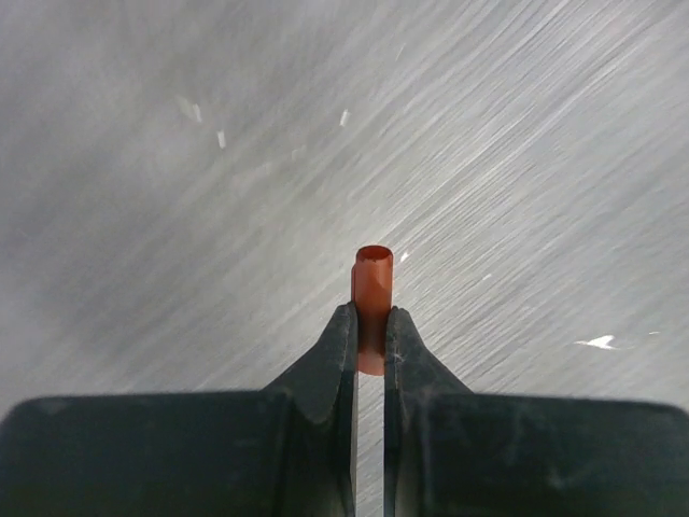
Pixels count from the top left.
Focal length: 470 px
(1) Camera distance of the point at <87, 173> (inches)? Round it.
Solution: ~9 inches.
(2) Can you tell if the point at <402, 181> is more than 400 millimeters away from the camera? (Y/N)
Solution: N.
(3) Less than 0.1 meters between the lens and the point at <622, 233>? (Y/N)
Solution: N.
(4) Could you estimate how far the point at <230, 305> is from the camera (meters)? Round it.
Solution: ~0.24 meters.
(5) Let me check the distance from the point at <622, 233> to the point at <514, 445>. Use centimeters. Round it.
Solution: ~24 centimeters.
